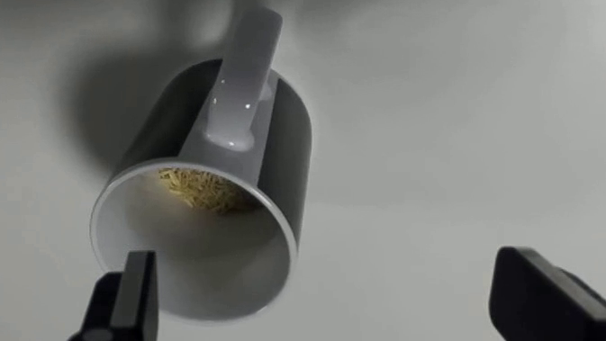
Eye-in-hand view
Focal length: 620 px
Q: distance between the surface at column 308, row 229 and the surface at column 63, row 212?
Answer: 15.7 centimetres
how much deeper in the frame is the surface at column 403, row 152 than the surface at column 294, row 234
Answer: 8.5 centimetres
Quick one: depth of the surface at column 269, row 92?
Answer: 29.5 centimetres
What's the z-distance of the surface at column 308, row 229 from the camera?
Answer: 36.7 centimetres
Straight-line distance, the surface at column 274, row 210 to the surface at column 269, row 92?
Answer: 7.8 centimetres
